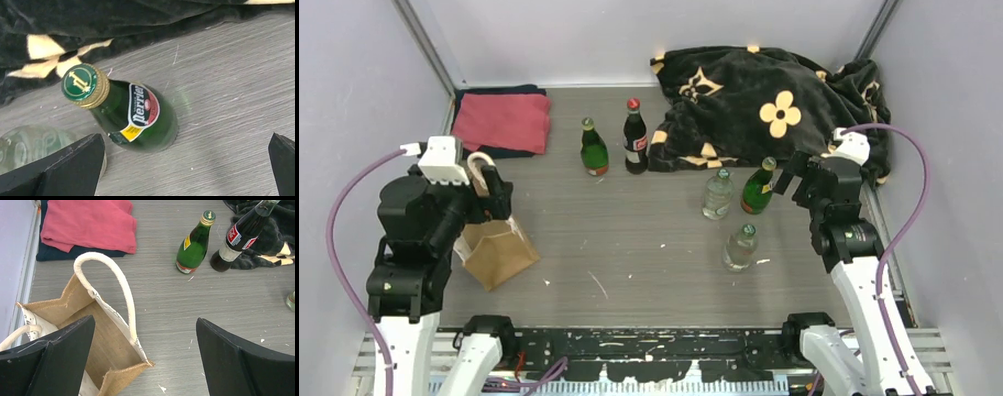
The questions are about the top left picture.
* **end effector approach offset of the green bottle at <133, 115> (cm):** 6.1
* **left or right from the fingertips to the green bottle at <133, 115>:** left
